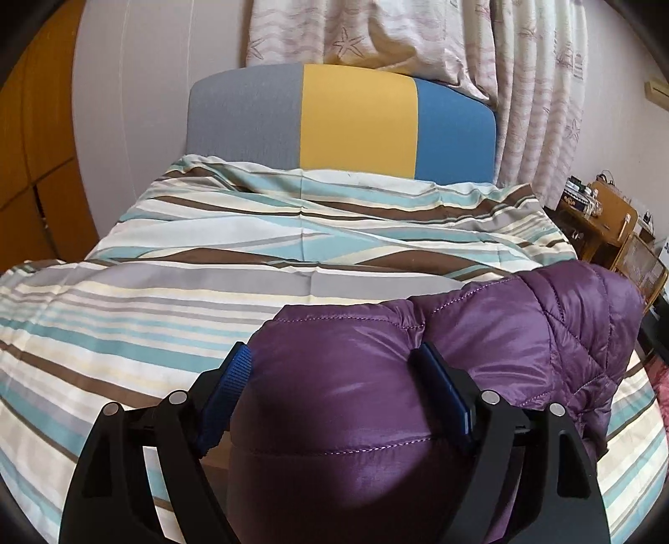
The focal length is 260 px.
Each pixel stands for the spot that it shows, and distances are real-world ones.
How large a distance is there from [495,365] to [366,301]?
190 mm

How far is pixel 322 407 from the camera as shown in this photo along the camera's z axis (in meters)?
0.09

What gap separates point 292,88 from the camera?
63.5cm

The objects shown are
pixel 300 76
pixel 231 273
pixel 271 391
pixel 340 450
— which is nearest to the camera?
pixel 340 450

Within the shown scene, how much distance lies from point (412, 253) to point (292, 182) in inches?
18.30

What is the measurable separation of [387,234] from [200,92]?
763mm

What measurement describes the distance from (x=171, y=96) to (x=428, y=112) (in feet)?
3.57

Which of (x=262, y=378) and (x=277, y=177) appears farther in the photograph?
(x=277, y=177)

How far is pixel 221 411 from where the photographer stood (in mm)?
78

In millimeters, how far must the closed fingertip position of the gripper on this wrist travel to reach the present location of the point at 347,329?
20

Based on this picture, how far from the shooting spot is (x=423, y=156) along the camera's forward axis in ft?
2.54

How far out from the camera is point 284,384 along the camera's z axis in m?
0.10

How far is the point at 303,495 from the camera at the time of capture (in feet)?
0.22

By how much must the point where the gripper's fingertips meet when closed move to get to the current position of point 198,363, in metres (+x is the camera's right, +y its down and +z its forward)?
(-0.128, 0.043, 0.078)

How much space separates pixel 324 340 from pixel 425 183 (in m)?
0.83

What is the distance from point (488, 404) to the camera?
0.07m

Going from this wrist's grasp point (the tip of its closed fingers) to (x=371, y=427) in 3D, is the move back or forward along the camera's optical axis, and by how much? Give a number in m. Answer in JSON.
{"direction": "back", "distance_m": 0.049}

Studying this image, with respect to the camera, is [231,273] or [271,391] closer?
[271,391]

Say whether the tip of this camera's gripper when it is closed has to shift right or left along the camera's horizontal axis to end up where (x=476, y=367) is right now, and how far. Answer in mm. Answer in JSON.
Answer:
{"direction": "right", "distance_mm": 70}

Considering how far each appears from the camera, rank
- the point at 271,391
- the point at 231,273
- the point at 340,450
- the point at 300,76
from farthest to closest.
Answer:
the point at 300,76
the point at 231,273
the point at 271,391
the point at 340,450

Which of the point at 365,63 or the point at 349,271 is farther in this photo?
the point at 365,63

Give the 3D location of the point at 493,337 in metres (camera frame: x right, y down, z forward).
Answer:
(0.083, 0.030, 0.115)

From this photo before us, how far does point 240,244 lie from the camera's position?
39.4 centimetres

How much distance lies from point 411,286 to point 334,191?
1.586ft

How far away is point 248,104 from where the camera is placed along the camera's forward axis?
25.13 inches

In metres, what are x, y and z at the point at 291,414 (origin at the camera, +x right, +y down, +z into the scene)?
(-0.017, 0.053, 0.091)

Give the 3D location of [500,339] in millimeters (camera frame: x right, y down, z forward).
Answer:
(86, 31, 113)
